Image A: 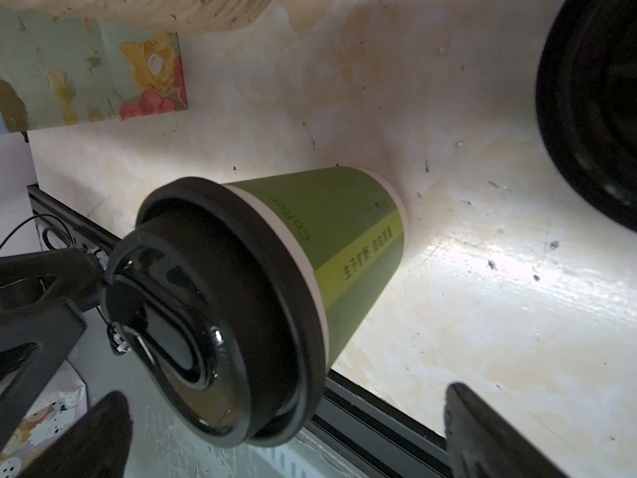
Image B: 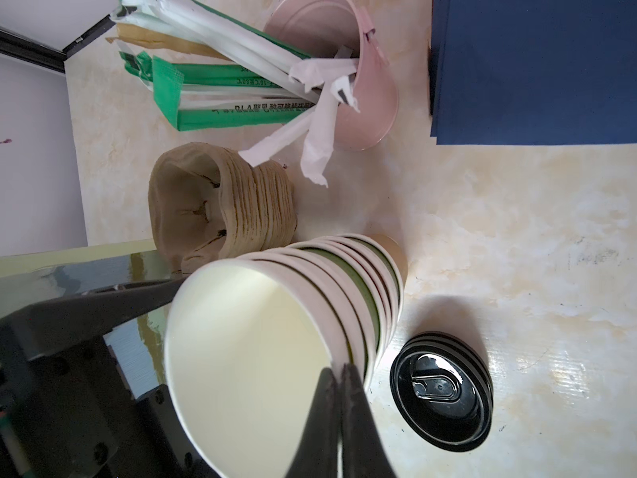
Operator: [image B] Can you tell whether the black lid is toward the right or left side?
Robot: right
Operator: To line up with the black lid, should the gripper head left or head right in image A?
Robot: left
